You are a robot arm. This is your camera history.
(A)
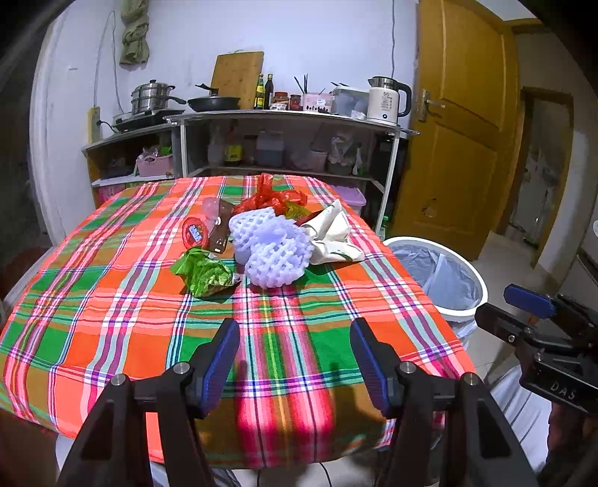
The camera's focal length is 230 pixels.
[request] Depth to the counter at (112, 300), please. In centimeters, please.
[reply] I'd estimate 18.6 cm.
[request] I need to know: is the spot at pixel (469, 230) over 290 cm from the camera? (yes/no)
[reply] No.
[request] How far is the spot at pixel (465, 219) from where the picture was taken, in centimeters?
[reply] 117.5 cm or so.
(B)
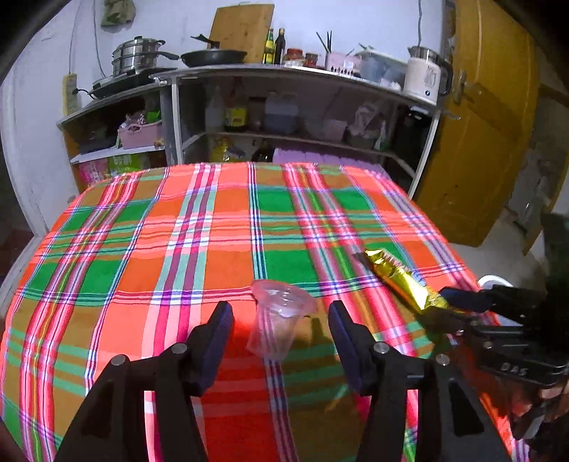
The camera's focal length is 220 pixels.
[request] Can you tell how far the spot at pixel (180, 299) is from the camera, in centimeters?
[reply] Looks like 15.2 cm.
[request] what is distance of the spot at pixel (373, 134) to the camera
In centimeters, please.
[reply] Its depth is about 91.3 cm.
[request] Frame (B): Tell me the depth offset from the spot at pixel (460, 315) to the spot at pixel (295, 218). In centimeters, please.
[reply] The spot at pixel (295, 218) sits 12.8 cm further back.
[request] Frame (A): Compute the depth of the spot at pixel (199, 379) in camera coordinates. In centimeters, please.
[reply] 7.0 cm, roughly.
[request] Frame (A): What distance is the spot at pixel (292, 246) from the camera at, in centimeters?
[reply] I'd say 21.0 cm.
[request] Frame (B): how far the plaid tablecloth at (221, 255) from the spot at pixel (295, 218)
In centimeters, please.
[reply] 9.9 cm or so.
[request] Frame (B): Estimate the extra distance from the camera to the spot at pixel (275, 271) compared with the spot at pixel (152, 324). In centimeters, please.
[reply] Around 5.4 cm deeper.
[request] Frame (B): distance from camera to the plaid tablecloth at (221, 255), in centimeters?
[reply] The plaid tablecloth at (221, 255) sits about 19.1 cm away.
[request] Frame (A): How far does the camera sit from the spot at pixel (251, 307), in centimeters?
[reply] Looks like 21.3 cm.
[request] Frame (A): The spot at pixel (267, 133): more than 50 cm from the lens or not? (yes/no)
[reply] Yes.
